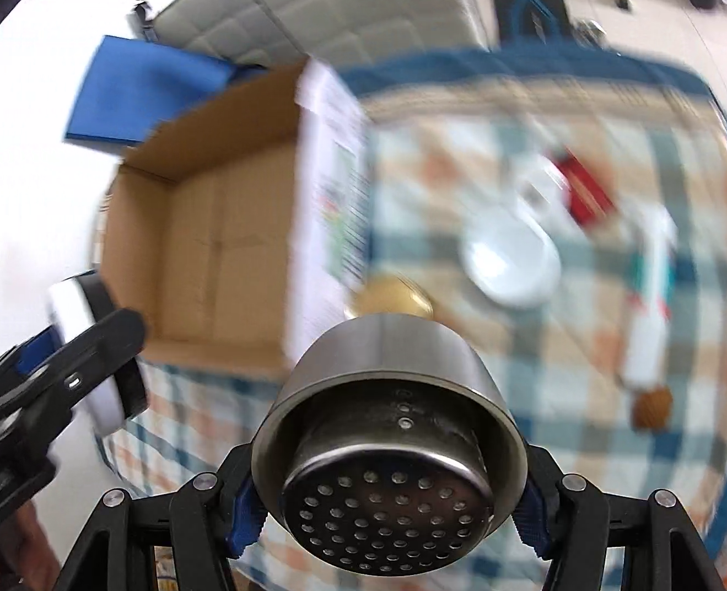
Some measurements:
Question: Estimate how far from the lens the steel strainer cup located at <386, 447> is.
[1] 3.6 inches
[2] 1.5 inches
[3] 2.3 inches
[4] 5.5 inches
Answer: [3] 2.3 inches

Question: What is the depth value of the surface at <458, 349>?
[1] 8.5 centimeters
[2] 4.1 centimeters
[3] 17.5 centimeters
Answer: [1] 8.5 centimeters

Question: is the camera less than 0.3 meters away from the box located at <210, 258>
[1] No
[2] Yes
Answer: [1] No

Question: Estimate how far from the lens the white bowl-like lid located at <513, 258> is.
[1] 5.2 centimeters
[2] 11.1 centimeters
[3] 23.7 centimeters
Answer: [3] 23.7 centimeters

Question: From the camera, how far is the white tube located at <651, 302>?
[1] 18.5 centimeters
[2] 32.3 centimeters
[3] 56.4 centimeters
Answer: [1] 18.5 centimeters

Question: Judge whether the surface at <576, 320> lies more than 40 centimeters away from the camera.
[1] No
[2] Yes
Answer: [1] No

